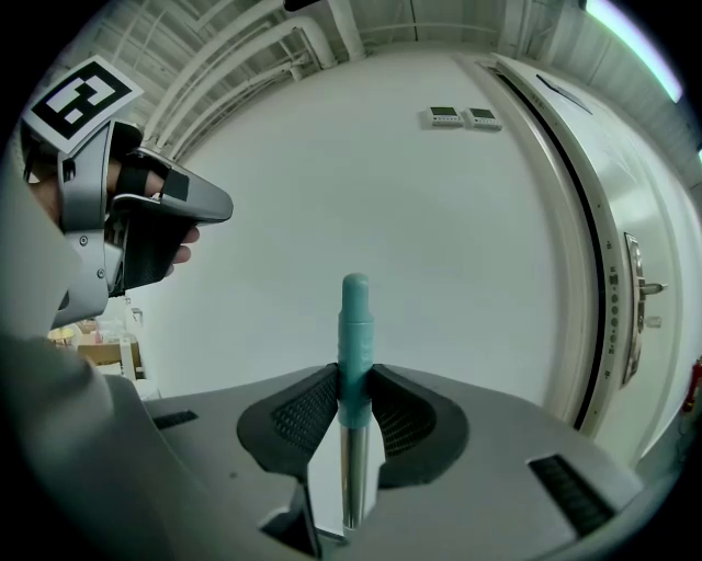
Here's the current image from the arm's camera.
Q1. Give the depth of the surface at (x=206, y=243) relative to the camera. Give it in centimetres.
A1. It's roughly 51.2 cm from the lens.

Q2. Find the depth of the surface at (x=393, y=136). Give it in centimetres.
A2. That's 33.8 cm.

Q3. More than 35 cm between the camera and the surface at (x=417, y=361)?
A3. no

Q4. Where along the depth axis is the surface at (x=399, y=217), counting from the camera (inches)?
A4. Roughly 12.0 in.

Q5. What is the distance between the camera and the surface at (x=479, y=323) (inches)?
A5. The camera is 9.5 in from the surface at (x=479, y=323).

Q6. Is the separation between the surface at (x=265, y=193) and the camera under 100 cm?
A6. yes

